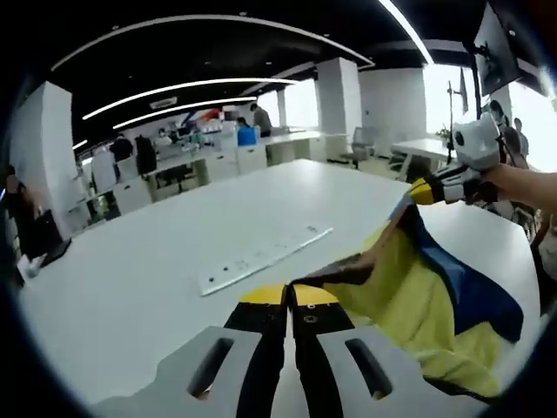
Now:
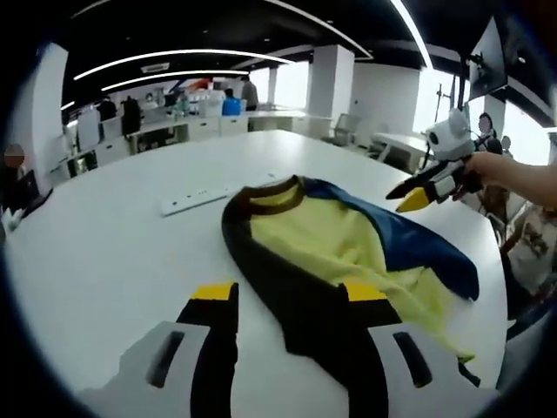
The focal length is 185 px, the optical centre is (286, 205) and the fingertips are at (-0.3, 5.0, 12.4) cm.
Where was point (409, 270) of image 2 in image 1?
[470, 330]
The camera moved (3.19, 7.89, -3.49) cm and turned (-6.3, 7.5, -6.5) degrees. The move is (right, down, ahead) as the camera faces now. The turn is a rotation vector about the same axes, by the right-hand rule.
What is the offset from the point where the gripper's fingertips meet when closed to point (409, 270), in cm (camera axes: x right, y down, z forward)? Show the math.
Same point in image 1: (470, 330)
Lens distortion: too large to triangulate
Depth ≈ 19.2 cm
Right of the camera ≈ 16.1 cm
Down from the camera ≈ 8.5 cm
Offset = (right, down, depth) - fingertips = (16.1, 8.5, 19.2) - (-0.3, 5.0, 12.4) = (16.4, 3.5, 6.8) cm
Between the fingers? no
